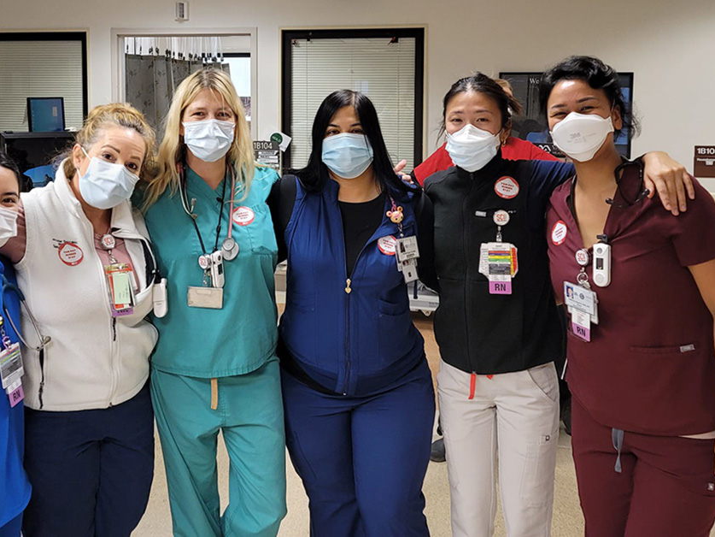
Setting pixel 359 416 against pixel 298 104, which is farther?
pixel 298 104

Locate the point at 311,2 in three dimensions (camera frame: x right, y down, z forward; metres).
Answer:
(-0.40, -2.31, 6.36)

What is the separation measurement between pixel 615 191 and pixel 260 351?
39.4 inches

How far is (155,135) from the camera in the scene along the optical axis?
2123mm

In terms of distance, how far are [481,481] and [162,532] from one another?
4.41 ft

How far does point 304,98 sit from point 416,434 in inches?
195

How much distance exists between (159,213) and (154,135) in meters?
0.24

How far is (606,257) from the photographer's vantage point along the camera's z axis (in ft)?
5.63

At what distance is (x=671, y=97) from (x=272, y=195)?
4912 millimetres

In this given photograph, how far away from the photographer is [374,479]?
6.74 feet

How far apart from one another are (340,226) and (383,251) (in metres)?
0.15

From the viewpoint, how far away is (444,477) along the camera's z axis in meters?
3.29

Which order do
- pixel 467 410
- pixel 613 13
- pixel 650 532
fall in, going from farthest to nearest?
pixel 613 13, pixel 467 410, pixel 650 532

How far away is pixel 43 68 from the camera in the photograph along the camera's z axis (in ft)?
22.4

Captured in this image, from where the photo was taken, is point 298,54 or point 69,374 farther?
point 298,54

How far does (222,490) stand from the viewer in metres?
3.11

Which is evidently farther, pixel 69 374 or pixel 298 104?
pixel 298 104

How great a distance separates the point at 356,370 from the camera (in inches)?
79.0

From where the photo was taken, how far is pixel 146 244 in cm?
192

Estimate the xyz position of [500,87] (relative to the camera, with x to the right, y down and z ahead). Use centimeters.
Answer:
(40, -51, 210)

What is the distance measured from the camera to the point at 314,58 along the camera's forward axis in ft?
21.3

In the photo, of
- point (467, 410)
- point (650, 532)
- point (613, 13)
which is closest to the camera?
point (650, 532)

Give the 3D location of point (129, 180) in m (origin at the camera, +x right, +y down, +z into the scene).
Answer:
(-0.59, -0.23, 1.85)
